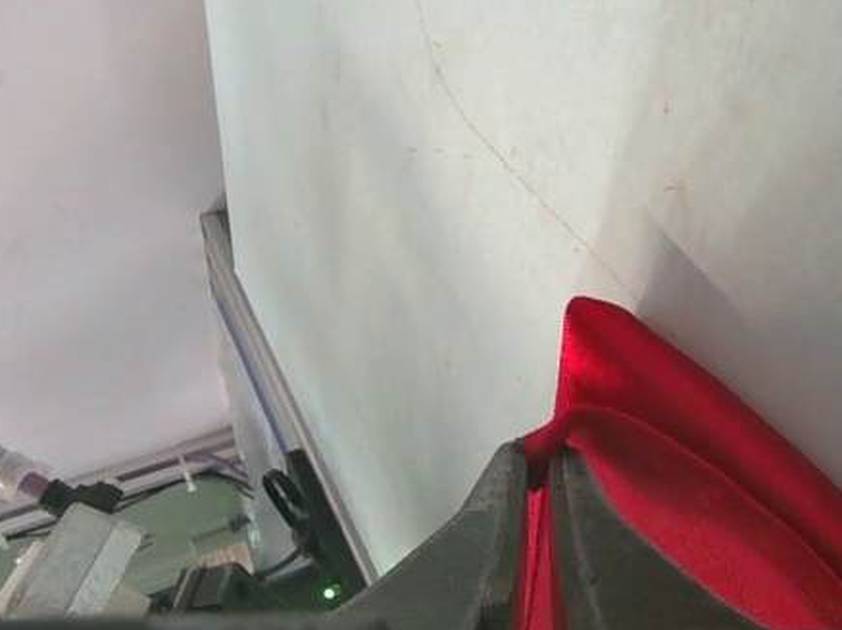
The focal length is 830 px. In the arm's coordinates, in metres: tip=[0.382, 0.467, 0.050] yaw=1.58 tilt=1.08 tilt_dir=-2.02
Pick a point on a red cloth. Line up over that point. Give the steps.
Red cloth: pixel (712, 484)
Going straight down, the gripper lands at: (618, 428)
Gap right in the picture ≈ 0.024 m
Gap up in the picture ≈ 0.001 m
Picture right, in the arm's axes = (cos(yaw), sin(yaw)) = (cos(1.58), sin(1.58)) = (-0.009, 1.000)
Picture up, in the arm's axes = (-sin(yaw), cos(yaw)) = (-1.000, -0.009)
Move = gap right × picture right + gap up × picture up = 0.024 × (-0.009, 1.000) + 0.001 × (-1.000, -0.009) = (-0.001, 0.024) m
Target = tip + move = (0.382, 0.467) + (-0.001, 0.024) = (0.381, 0.491) m
Distance to move = √((-0.001)² + 0.024²) = 0.024 m
Lined up before moving (within 0.02 m)? 0.024 ≥ 0.02, so no
